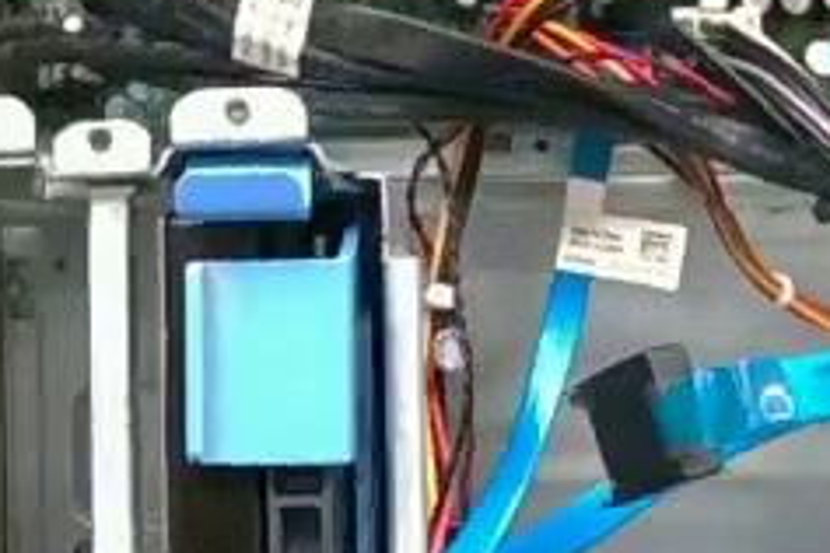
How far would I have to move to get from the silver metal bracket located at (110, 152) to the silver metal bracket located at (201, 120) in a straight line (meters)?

0.012 m.

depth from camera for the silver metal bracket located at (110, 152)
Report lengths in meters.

0.179 m.

